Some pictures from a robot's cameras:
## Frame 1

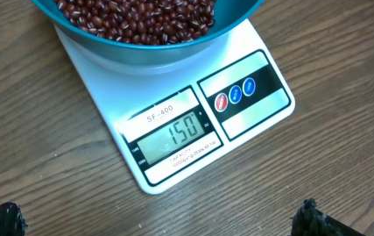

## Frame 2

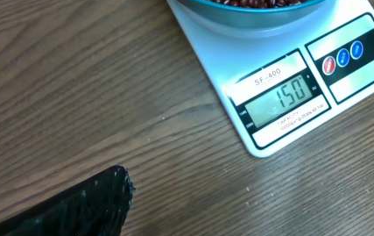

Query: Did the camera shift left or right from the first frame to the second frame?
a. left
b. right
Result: a
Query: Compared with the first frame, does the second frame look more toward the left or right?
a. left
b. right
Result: a
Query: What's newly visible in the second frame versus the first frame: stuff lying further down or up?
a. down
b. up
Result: a
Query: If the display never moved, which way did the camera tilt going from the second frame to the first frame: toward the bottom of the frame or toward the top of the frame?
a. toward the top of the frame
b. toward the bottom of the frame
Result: a
